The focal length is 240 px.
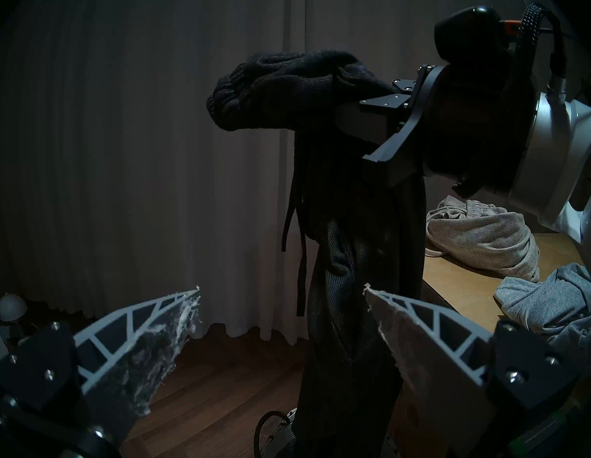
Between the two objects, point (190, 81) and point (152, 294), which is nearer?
point (190, 81)

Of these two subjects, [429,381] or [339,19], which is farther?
[339,19]

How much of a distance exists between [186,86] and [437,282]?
1.097m

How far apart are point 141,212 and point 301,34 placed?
3.366 feet

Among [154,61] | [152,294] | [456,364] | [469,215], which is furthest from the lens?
[152,294]

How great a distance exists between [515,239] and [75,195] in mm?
1594

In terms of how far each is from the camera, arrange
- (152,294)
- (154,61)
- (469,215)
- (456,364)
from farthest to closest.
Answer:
1. (152,294)
2. (154,61)
3. (469,215)
4. (456,364)

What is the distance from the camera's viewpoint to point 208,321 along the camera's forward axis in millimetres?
1232

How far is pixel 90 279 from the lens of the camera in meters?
1.131

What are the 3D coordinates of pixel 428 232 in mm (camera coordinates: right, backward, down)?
(254, -445, 7)

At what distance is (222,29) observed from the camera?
85.3 cm

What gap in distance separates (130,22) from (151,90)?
0.368m

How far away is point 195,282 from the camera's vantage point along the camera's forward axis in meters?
1.129

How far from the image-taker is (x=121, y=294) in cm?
115.3

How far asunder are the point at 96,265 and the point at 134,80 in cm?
93.5

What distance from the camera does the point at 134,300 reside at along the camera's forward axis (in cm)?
116.3

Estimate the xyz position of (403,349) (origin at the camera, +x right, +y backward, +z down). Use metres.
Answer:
(0.038, -0.080, 0.042)

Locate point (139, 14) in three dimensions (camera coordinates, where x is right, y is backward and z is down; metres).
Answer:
(-0.682, -0.797, -0.949)

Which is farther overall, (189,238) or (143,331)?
(189,238)

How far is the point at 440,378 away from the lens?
0.062 meters

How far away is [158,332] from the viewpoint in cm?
7.5

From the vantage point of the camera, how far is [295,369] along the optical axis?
40.94 inches

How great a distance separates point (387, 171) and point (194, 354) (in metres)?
1.249
